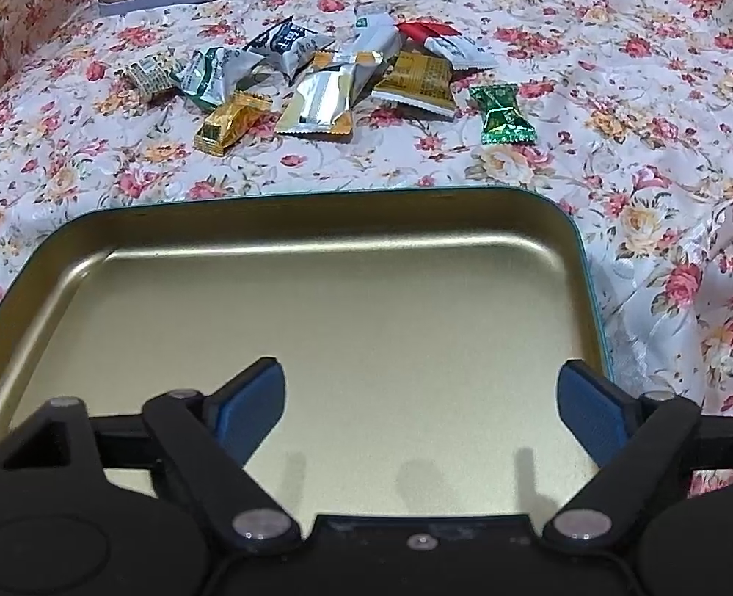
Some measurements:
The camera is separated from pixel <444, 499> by 21 cm.
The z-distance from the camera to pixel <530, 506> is 20 cm.
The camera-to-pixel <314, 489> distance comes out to 22 cm.
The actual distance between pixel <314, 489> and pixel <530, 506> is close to 9 cm.
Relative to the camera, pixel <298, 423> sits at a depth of 24 cm.
